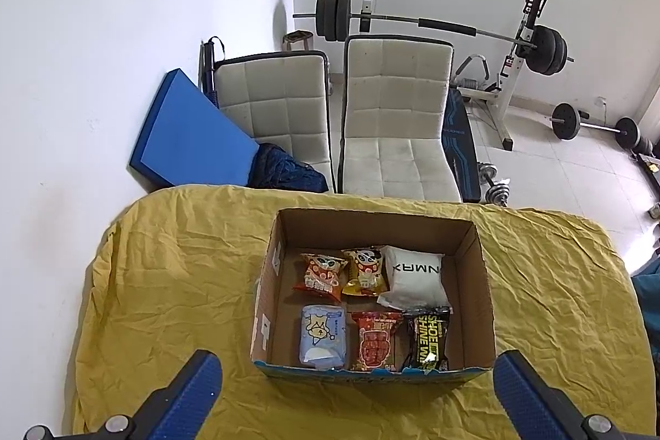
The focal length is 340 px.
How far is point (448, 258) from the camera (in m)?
0.611
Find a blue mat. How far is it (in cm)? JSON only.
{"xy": [189, 135], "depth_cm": 73.5}
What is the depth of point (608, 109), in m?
2.085
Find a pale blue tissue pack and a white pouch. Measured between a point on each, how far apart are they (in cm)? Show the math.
Pale blue tissue pack: pixel (322, 336), depth ≈ 49.1 cm
White pouch: pixel (416, 280), depth ≈ 52.3 cm
Gap across the image ≈ 16.8 cm
Depth gap = 52.3 − 49.1 = 3.2 cm
Total distance = √(gap across the image² + depth gap²) = √(16.8² + 3.2²) = 17.1 cm
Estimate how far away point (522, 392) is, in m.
0.089
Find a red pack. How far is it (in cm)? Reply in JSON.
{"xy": [376, 341], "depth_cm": 49.7}
